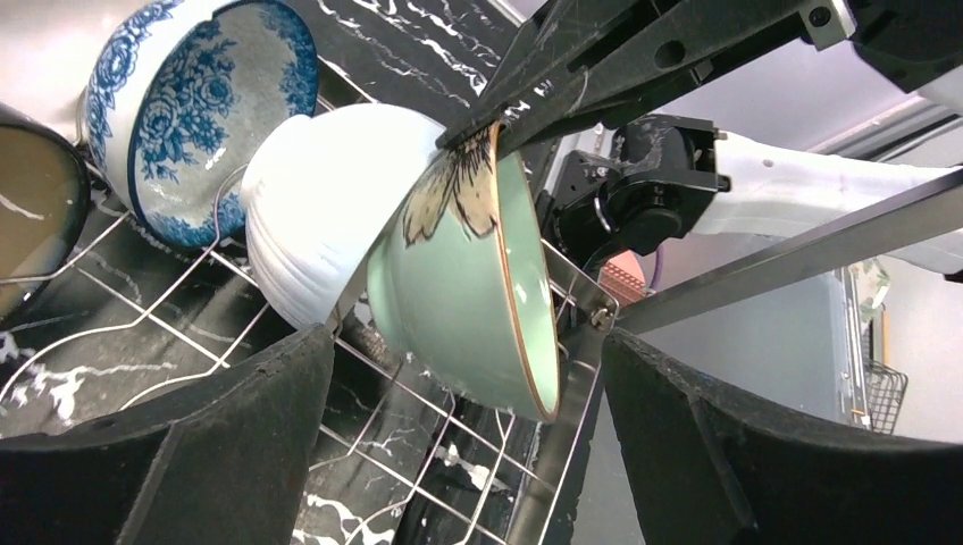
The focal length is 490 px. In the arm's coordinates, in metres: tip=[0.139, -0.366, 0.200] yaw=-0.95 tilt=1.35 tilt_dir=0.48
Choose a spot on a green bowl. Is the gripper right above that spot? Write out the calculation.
Green bowl: at (459, 295)
Going straight down, the gripper lands at: (432, 351)
Gap right in the image ≈ 0.000 m
Gap up in the image ≈ 0.014 m
Image right, in the arm's axes = (cos(yaw), sin(yaw)) = (cos(-0.95), sin(-0.95)) = (0.582, -0.813)
Image up, in the arm's axes = (-sin(yaw), cos(yaw)) = (0.813, 0.582)
Move = gap right × image right + gap up × image up = 0.000 × (0.582, -0.813) + 0.014 × (0.813, 0.582) = (0.011, 0.008) m
Target = tip + move = (0.139, -0.366) + (0.011, 0.008) = (0.150, -0.358) m
Distance to move = √(0.011² + 0.008²) = 0.014 m
Lined up (within 0.02 m)? 0.014 < 0.02, so yes
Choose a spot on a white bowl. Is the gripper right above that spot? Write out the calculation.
White bowl: at (335, 167)
Going straight down, the gripper lands at: (432, 351)
Gap right in the image ≈ -0.036 m
Gap up in the image ≈ 0.075 m
Image right, in the arm's axes = (cos(yaw), sin(yaw)) = (cos(-0.95), sin(-0.95)) = (0.582, -0.813)
Image up, in the arm's axes = (-sin(yaw), cos(yaw)) = (0.813, 0.582)
Move = gap right × image right + gap up × image up = -0.036 × (0.582, -0.813) + 0.075 × (0.813, 0.582) = (0.040, 0.073) m
Target = tip + move = (0.139, -0.366) + (0.040, 0.073) = (0.179, -0.293) m
Distance to move = √(0.040² + 0.073²) = 0.083 m
Lined up (within 0.02 m)? 0.083 ≥ 0.02, so no
